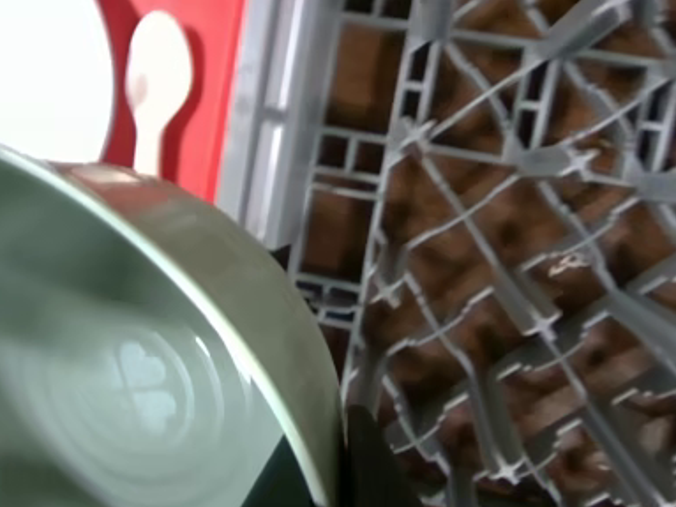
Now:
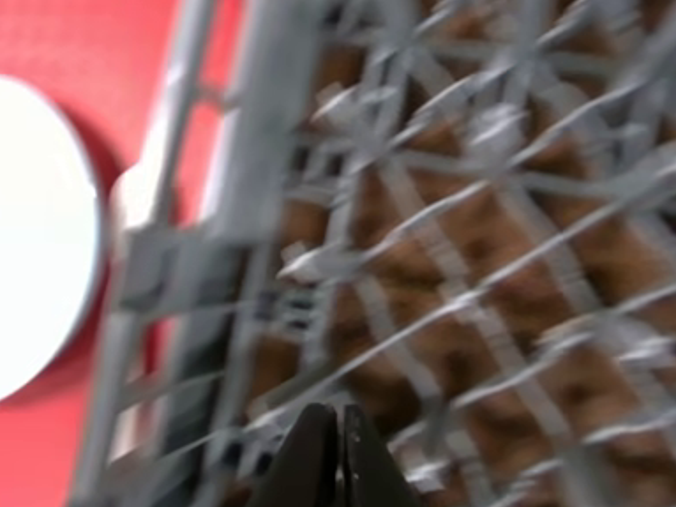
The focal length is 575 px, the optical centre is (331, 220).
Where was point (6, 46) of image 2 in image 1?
out of view
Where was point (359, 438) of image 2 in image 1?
on the gripper
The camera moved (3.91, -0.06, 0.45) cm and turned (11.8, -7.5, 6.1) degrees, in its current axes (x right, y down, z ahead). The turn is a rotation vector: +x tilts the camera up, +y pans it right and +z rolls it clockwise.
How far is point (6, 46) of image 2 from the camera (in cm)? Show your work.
Same point in image 1: out of view, so can't triangulate
Depth ≈ 34.6 cm
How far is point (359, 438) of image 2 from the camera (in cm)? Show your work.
Same point in image 1: it moves with the camera, so can't triangulate
Depth ≈ 7.8 cm
